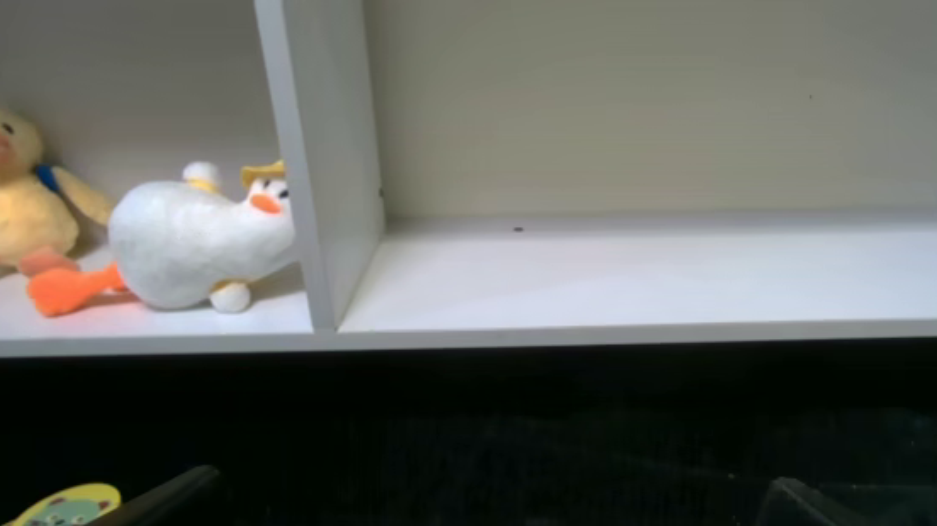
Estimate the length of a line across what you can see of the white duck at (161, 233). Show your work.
True size ≈ 7.5 cm
Edges: (160, 183), (163, 308)
Size in pixels = √((163 − 160)² + (308 − 183)²) = 125 px
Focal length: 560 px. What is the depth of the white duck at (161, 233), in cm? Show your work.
Distance = focal length × true size / size in pixels = 560 × 7.5 / 125 = 33.6 cm
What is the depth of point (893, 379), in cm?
38.9
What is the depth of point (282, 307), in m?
0.341
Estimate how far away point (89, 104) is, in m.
0.414
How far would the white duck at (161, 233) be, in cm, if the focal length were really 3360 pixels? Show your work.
Distance = focal length × true size / size in pixels = 3360 × 7.5 / 125 = 201.6 cm
